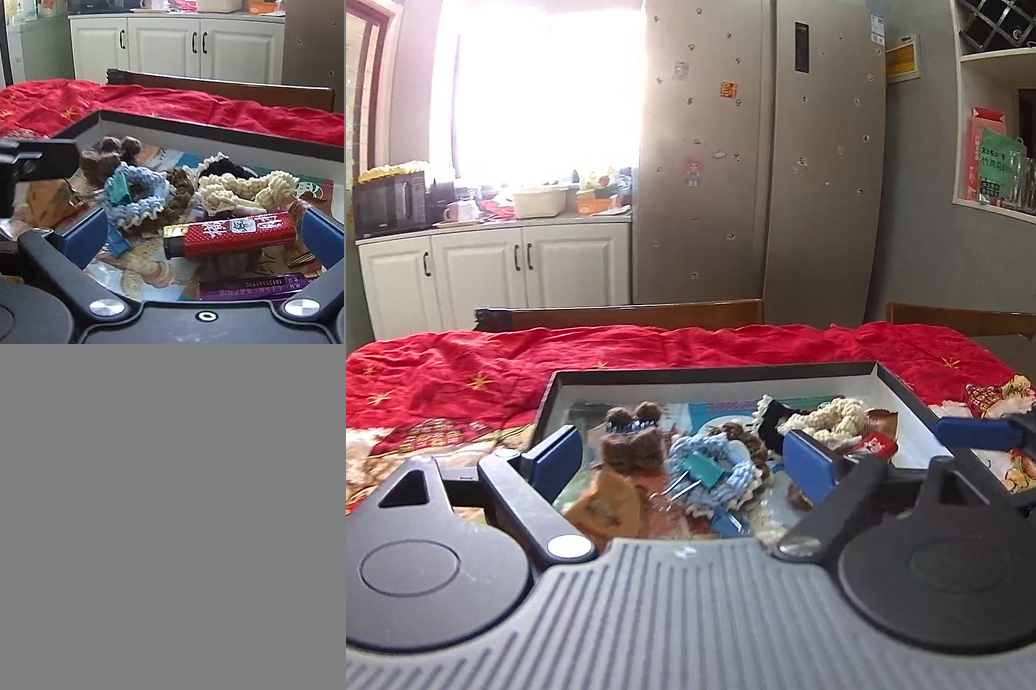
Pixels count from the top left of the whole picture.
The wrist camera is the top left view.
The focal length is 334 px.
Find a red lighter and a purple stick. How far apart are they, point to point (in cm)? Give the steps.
Red lighter: at (231, 234), depth ~ 19.2 cm
Purple stick: at (253, 286), depth ~ 18.5 cm
Offset across the image ~ 3.5 cm
Depth offset = 19.2 - 18.5 = 0.7 cm
Total distance = sqrt(offset across the image**2 + depth offset**2) = sqrt(3.5**2 + 0.7**2) = 3.6 cm
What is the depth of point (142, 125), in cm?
37.0
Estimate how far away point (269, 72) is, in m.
1.640
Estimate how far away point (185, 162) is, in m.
0.336
